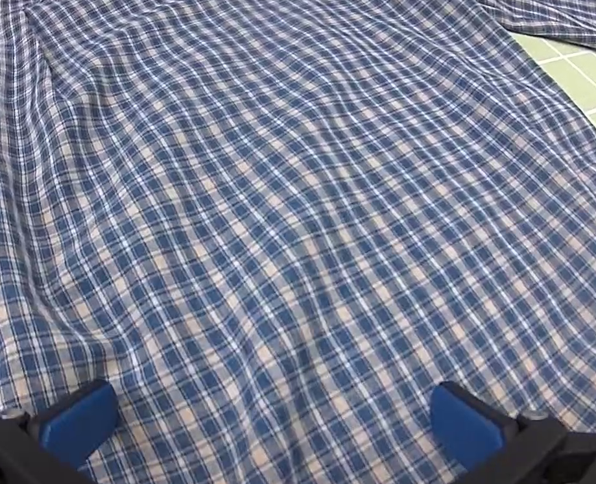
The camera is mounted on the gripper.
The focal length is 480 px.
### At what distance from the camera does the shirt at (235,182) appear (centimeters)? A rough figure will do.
19 cm

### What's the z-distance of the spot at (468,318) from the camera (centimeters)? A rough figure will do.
16 cm

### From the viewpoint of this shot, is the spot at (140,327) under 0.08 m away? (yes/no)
No

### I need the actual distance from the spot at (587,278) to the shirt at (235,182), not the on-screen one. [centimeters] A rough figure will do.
15 cm

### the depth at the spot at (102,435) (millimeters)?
107 mm

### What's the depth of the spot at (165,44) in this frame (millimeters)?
240 mm

